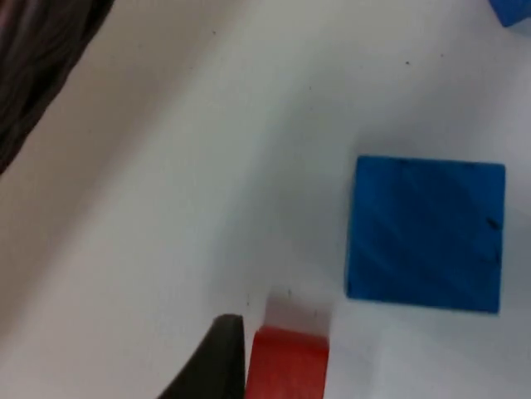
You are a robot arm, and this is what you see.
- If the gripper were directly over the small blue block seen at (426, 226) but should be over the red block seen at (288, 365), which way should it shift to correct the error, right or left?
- Left
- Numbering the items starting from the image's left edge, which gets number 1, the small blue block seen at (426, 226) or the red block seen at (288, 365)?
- The red block
